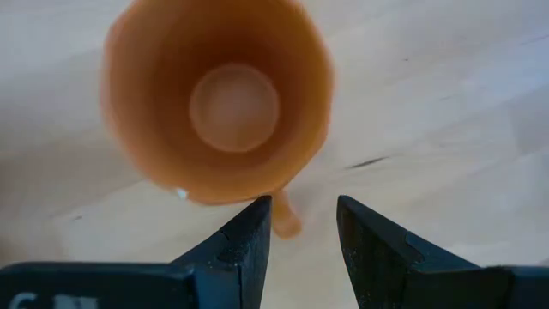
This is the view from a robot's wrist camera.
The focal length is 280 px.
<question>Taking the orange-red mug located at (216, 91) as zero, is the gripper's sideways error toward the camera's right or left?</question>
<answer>right</answer>
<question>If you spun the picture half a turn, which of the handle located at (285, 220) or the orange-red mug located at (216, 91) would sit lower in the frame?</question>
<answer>the orange-red mug</answer>
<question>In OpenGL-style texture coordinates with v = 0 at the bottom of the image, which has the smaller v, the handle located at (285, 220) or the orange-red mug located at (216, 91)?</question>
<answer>the handle</answer>
